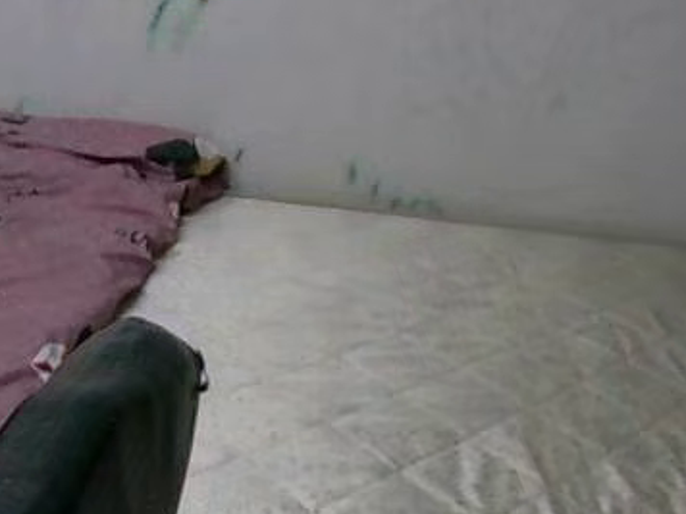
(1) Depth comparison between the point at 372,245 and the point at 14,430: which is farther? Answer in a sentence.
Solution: Of the point at 372,245 and the point at 14,430, the one sitting further away is the point at 372,245.
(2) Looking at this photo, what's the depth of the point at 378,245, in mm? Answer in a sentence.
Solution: Along the camera's viewing axis, the point at 378,245 is 1159 mm out.
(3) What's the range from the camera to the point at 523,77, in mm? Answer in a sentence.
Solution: In this image, the depth of the point at 523,77 is roughly 1211 mm.
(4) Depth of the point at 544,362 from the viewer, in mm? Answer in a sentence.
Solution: Relative to the camera, the point at 544,362 sits at a depth of 885 mm.
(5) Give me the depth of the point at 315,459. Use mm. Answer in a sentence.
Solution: From where the picture was taken, the point at 315,459 is about 694 mm away.
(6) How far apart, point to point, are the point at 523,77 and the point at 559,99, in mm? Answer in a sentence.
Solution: The point at 523,77 and the point at 559,99 sit about 66 mm from each other.
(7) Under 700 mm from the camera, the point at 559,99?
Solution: no
